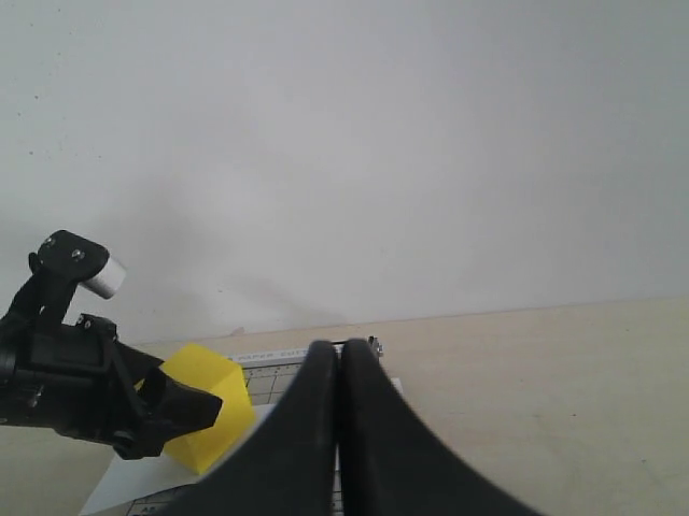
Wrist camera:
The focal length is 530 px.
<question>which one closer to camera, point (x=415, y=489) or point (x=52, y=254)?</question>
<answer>point (x=415, y=489)</answer>
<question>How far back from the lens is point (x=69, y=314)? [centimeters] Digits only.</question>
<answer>75.3</answer>
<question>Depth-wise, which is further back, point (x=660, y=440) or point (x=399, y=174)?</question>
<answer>point (x=399, y=174)</answer>
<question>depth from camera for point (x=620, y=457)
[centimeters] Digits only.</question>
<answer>43.0</answer>
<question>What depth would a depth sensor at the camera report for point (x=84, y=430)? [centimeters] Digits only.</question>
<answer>31.7</answer>
